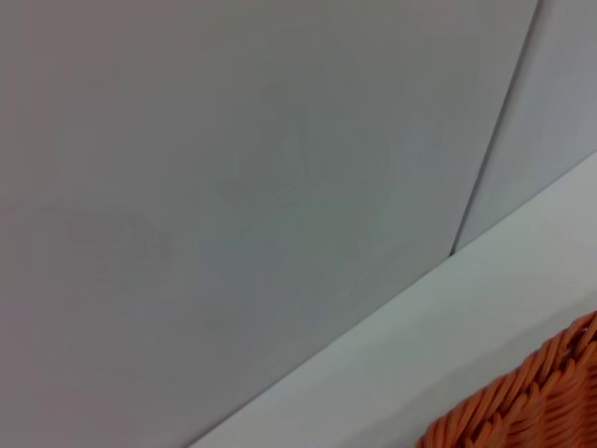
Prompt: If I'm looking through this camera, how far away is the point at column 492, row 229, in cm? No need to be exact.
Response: Approx. 46cm.

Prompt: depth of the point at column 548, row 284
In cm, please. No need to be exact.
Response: Approx. 44cm.

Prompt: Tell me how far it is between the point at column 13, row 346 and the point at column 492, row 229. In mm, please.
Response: Approx. 370mm.

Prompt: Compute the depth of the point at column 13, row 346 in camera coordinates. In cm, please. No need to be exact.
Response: Approx. 20cm.

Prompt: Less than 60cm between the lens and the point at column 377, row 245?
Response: Yes.

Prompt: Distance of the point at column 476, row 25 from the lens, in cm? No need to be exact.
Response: Approx. 26cm.

